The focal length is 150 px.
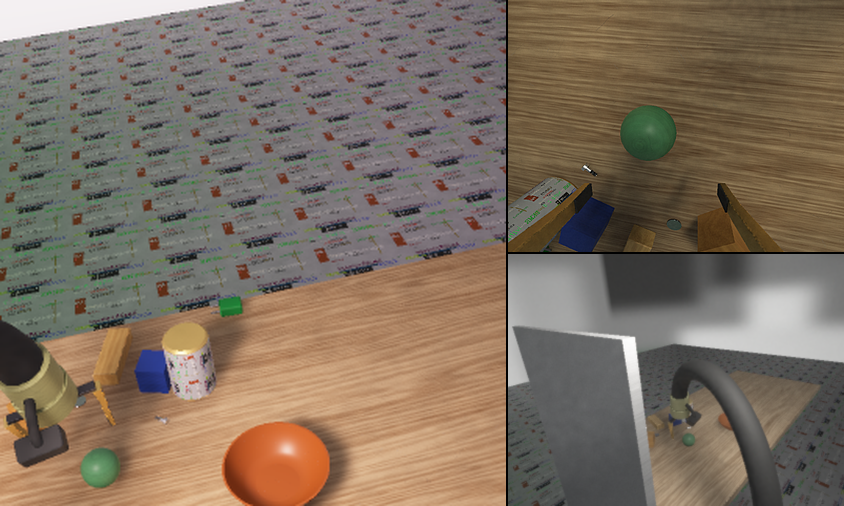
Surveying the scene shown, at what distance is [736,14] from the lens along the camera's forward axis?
0.131 meters

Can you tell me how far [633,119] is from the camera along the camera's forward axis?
0.131m

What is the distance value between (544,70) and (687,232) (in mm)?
307

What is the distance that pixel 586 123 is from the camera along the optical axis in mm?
195

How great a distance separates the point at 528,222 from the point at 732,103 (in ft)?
0.903

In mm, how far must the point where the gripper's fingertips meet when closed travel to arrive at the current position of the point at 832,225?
253

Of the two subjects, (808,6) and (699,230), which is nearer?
(808,6)

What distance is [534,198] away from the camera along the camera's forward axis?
0.649 feet

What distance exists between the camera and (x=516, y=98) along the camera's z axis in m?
0.197

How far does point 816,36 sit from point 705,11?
0.327 ft

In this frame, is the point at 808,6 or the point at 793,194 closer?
the point at 808,6

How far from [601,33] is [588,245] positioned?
0.905ft

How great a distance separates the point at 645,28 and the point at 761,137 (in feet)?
0.551

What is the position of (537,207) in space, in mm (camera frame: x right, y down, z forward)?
(-179, 105, 191)

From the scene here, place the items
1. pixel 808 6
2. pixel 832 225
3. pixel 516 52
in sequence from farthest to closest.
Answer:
1. pixel 832 225
2. pixel 516 52
3. pixel 808 6

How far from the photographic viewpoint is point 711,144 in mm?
180

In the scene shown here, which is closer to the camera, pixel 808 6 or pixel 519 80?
pixel 808 6

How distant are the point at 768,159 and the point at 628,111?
7.00 inches

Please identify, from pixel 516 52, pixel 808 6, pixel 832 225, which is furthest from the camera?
pixel 832 225

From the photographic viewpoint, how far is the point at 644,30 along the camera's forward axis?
0.146m

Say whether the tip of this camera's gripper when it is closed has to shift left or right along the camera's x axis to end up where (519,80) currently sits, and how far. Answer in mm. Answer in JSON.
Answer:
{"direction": "left", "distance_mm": 180}

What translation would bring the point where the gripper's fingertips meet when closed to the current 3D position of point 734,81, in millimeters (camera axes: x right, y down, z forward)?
(76, -96, 33)

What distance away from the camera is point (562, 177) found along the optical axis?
239mm

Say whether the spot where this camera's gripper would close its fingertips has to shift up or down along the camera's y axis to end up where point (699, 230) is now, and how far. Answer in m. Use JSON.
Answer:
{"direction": "down", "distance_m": 0.094}

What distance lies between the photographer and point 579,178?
23.5 centimetres

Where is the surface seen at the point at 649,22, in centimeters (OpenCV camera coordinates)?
(-2.6, -10.0, 14.3)

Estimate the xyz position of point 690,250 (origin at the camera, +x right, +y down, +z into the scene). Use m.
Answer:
(0.025, 0.220, 0.260)
